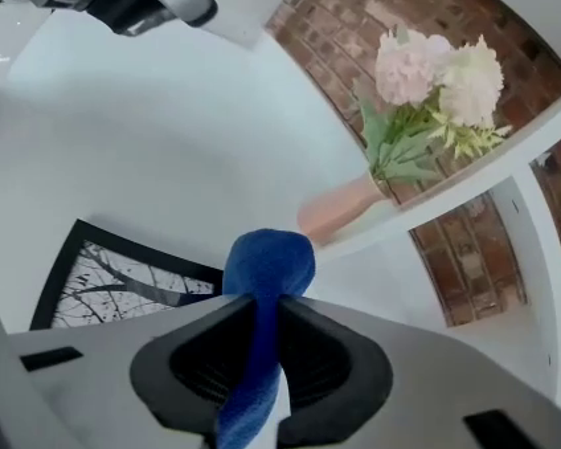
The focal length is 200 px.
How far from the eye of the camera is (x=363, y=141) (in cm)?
45.8

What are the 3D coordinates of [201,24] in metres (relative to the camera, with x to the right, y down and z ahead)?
(-0.049, -0.127, 0.086)

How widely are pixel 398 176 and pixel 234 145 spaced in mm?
234

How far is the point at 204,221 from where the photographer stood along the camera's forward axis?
0.703ft

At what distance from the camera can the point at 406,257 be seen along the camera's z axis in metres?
0.383

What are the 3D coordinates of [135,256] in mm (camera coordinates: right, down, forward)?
(-126, 31, 152)

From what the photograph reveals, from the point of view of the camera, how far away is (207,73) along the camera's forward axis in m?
0.331

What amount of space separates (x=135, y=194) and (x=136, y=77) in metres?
0.222

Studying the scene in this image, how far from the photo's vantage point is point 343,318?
0.284ft

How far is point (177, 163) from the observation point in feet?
0.720

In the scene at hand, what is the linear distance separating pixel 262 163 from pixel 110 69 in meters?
0.300

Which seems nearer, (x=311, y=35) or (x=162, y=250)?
(x=162, y=250)

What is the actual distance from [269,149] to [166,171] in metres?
0.192

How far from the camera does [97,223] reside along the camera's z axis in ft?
0.470

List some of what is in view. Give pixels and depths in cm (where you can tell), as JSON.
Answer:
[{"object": "blue cloth", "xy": [269, 258]}, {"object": "white table", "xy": [147, 143], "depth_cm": 20.3}]

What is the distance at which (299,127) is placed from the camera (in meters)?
0.449

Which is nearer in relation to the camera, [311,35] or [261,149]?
[261,149]

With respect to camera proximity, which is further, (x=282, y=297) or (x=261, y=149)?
(x=261, y=149)
